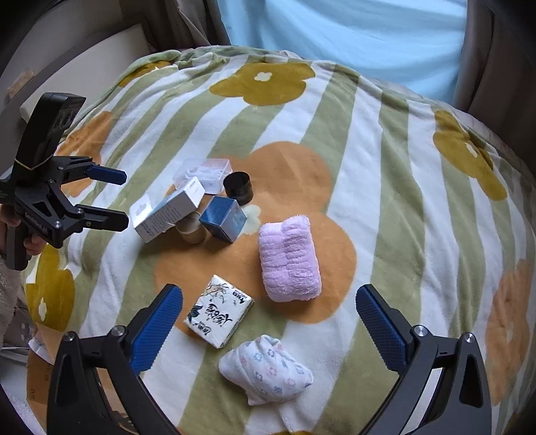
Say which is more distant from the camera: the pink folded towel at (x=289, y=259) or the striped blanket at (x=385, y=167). Looks like the striped blanket.
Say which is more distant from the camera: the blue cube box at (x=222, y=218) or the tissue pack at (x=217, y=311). Looks like the blue cube box.
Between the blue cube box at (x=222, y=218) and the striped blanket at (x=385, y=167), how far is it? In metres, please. About 0.257 metres, straight-line.
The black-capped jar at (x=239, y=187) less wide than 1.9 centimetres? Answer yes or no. No
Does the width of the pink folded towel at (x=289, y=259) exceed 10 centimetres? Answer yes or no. No
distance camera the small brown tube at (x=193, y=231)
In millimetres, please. Maybe 225 millimetres.
